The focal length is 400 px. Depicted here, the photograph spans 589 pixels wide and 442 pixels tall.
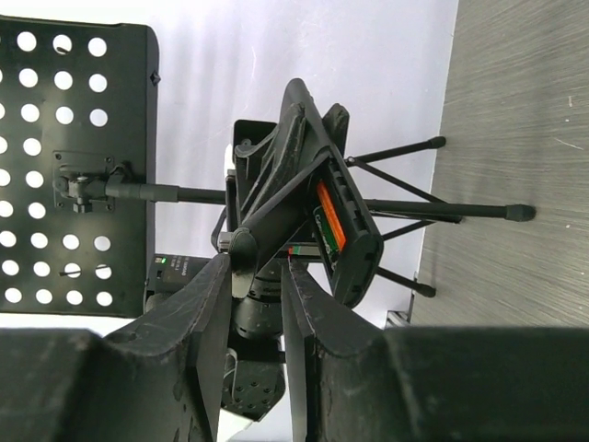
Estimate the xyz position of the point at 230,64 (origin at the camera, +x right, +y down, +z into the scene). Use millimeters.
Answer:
(-107, -258, 651)

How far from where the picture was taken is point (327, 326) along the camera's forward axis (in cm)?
8.4

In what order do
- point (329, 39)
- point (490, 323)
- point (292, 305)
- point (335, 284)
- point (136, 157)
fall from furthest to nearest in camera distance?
point (329, 39) → point (136, 157) → point (490, 323) → point (335, 284) → point (292, 305)

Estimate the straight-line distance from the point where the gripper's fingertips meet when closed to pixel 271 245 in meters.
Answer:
0.023

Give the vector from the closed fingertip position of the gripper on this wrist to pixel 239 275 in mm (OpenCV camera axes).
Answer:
(-8, 5, 14)

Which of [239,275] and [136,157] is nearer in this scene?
[239,275]

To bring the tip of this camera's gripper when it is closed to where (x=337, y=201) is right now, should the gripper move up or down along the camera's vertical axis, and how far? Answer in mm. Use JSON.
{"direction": "up", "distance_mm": 25}

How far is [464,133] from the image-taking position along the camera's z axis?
570 mm

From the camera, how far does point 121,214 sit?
53.2 cm

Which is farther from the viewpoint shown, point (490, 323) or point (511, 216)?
point (490, 323)

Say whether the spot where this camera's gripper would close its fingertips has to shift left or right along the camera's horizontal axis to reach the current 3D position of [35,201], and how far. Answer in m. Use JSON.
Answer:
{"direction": "left", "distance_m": 0.336}

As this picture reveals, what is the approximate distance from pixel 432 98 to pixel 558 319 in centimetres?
40.5

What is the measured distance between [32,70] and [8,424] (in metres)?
0.576

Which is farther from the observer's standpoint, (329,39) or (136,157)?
(329,39)

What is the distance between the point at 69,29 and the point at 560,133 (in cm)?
56.1

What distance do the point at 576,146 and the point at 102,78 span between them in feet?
1.729

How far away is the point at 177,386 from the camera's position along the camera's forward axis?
0.060 metres

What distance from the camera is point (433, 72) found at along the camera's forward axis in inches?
26.25

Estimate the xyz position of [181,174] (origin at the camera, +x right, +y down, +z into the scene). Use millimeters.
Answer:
(-194, -80, 670)

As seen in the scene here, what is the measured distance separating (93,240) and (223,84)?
0.325m

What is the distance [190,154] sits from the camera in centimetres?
66.6

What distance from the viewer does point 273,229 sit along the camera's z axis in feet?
0.563

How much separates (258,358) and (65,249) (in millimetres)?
369

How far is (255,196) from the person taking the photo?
23.7 centimetres

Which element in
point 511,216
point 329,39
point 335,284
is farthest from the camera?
point 329,39

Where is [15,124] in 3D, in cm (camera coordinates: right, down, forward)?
(-36.0, -12.4, 48.3)

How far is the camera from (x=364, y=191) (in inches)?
28.55
